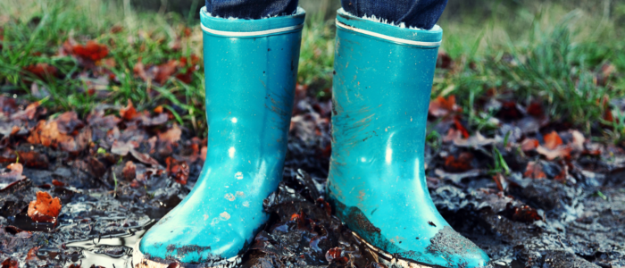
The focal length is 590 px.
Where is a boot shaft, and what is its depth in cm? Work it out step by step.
Location: (380, 99)
Endpoints: (375, 176), (386, 26)
Span in the image = √((386 - 375)² + (176 - 26)²) = 150 px
True span ≈ 14.5 cm
Depth = focal length × true span / span in the image = 590 × 14.5 / 150 = 57.0 cm
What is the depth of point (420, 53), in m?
0.545
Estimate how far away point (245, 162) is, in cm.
58.6
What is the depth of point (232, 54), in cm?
56.2
